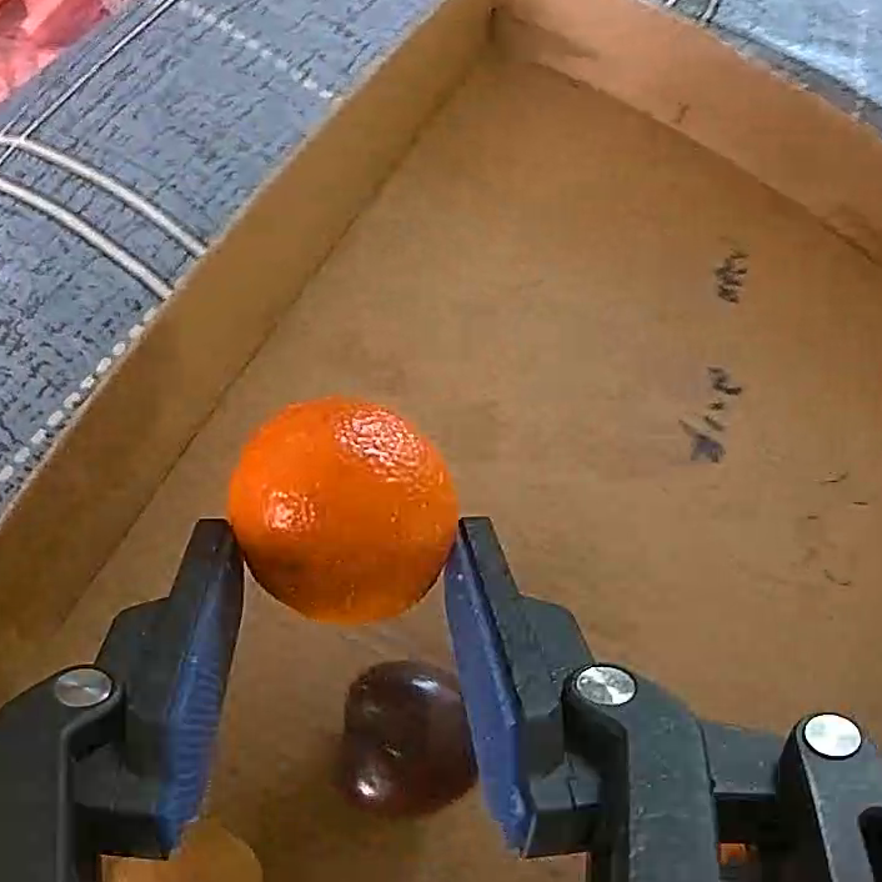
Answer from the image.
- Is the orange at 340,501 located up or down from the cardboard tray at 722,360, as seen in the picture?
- Down.
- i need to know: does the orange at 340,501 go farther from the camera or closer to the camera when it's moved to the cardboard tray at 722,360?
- Farther.
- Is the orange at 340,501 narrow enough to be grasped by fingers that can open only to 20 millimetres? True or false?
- False.
